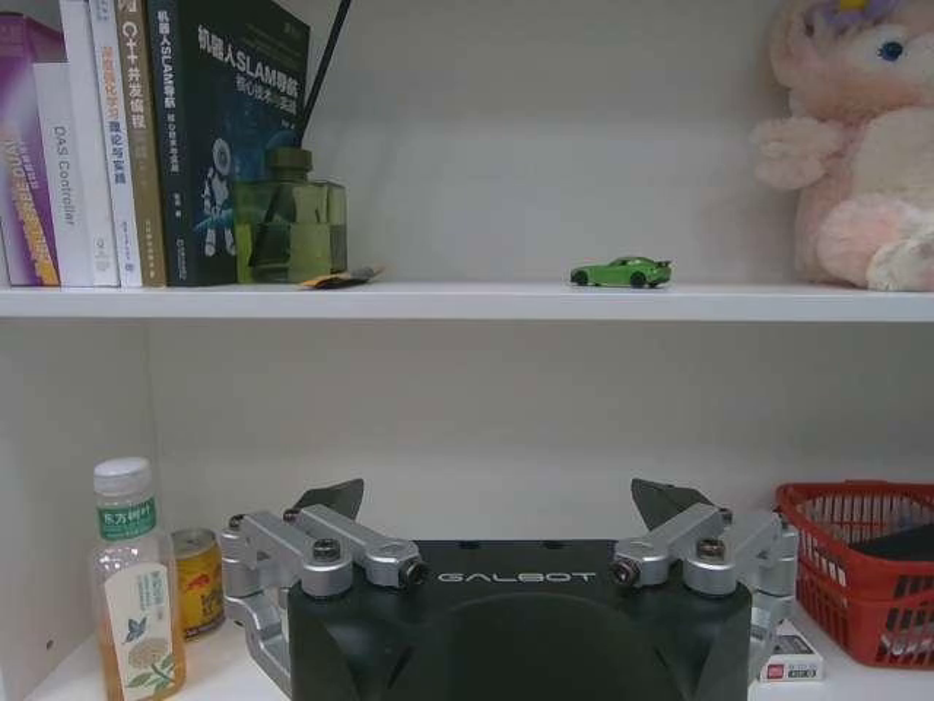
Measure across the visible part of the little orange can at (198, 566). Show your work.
Actual span ~ 10.1 cm
Edge pixels: (195, 529), (205, 633)
Span in pixels = sqrt((205 - 195)**2 + (633 - 529)**2) = 104 px
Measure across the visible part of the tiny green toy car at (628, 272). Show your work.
Actual span ~ 8.2 cm
Edge pixels: (569, 272), (672, 272)
Span in pixels = 672 - 569 = 103 px
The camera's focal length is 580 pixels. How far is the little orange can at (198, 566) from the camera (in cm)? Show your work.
Distance = focal length * actual span / span in pixels = 580 * 10.1 / 104 = 56.3 cm
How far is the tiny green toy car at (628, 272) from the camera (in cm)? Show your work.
Distance = focal length * actual span / span in pixels = 580 * 8.2 / 103 = 46.2 cm
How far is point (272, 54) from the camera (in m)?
0.538
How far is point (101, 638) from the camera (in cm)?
45.8
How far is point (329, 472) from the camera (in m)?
0.676
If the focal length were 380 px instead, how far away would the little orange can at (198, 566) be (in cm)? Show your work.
Distance = focal length * actual span / span in pixels = 380 * 10.1 / 104 = 36.9 cm
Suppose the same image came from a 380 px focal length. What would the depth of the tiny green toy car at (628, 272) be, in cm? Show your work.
Distance = focal length * actual span / span in pixels = 380 * 8.2 / 103 = 30.3 cm
